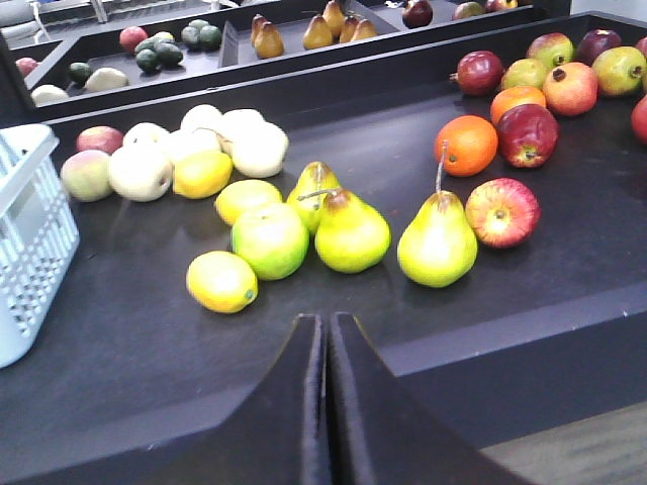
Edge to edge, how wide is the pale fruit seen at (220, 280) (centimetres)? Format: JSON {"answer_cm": 7.3}
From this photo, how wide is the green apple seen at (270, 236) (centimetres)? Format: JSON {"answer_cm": 8.3}
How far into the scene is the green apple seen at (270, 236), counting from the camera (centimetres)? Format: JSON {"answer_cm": 50.1}
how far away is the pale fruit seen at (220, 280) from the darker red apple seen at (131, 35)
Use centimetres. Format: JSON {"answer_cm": 131.7}
